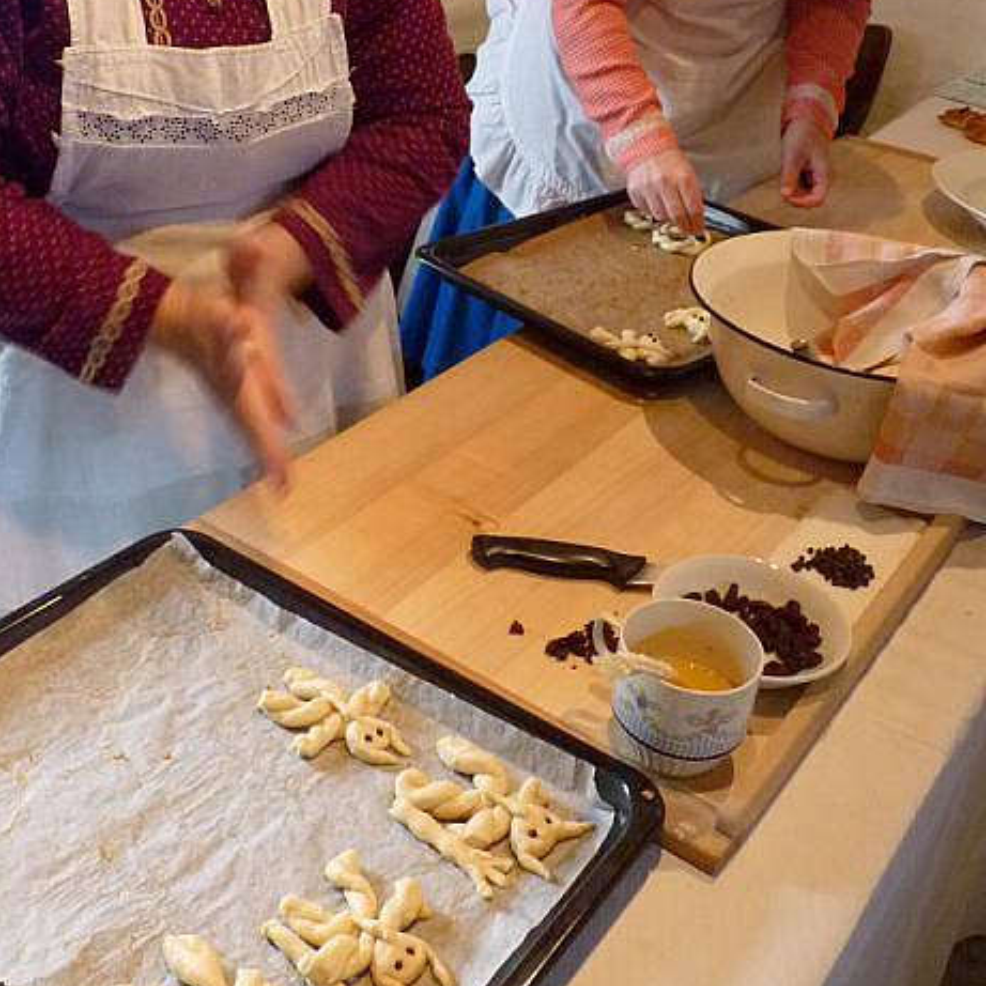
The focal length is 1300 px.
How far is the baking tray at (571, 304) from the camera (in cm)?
136.2
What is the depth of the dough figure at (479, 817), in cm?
74.8
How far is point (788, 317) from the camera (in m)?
1.09
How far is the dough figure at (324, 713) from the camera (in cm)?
80.9
